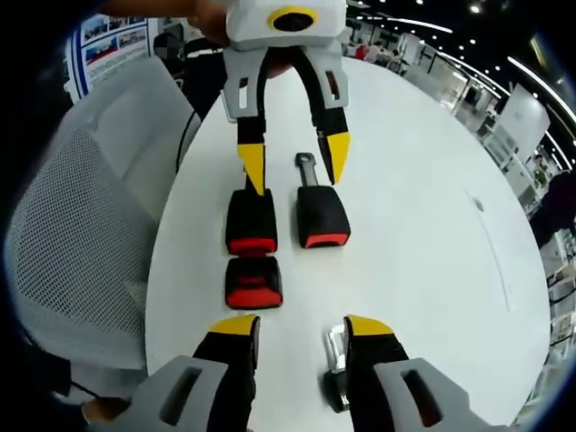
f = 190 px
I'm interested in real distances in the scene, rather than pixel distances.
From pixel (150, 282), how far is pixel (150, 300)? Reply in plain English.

Around 2.1 centimetres, point to point.

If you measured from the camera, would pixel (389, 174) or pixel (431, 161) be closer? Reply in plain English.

Pixel (389, 174) is closer.

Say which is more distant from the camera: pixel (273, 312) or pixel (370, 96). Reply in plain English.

Looks like pixel (370, 96).

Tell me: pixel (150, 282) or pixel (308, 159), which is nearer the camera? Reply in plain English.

Pretty sure it's pixel (150, 282).

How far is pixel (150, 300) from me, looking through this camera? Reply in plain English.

The camera is 15.7 centimetres from pixel (150, 300).

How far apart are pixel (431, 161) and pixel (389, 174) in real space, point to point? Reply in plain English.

Around 17.4 centimetres.

